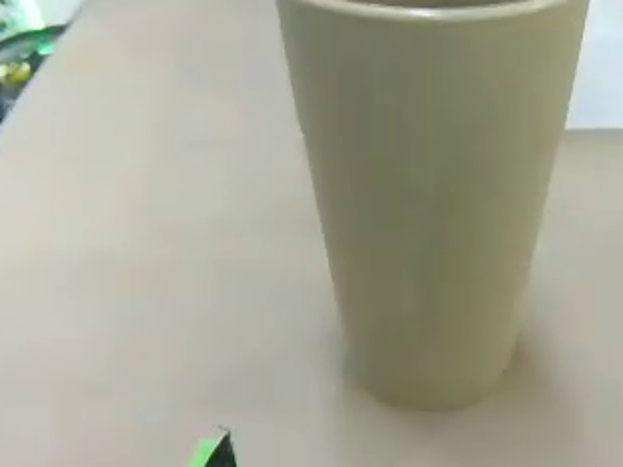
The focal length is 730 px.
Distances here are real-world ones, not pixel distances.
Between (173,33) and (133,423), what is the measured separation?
0.355m

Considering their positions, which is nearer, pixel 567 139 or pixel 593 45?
pixel 593 45

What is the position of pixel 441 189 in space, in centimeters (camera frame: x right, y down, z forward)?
(3.3, -1.1, 18.4)

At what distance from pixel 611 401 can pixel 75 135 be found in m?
0.344

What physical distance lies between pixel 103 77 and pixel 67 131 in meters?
0.070

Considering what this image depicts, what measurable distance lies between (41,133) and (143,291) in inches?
7.17

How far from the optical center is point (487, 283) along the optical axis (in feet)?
0.698

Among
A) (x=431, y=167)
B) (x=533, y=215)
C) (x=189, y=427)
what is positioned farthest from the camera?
(x=189, y=427)

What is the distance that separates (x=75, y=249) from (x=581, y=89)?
0.896ft

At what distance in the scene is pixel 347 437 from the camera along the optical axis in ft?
0.830

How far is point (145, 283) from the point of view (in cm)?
32.8

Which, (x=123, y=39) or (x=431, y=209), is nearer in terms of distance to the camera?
(x=431, y=209)

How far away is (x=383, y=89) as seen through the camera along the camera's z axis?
0.167 meters

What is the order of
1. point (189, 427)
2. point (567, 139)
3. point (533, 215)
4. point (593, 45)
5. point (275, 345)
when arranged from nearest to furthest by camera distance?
point (533, 215) < point (189, 427) < point (275, 345) < point (593, 45) < point (567, 139)

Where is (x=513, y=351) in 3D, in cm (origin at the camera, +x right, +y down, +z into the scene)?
(7.8, 4.6, 27.3)

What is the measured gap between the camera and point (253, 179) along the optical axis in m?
0.380

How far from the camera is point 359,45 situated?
0.161m

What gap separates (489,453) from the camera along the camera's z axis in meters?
0.240

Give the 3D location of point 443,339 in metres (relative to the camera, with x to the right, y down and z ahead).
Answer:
(0.042, 0.034, 0.228)

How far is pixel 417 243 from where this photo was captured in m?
0.199

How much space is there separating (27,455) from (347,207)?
0.537ft

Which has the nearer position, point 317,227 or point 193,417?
point 193,417

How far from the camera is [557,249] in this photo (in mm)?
315
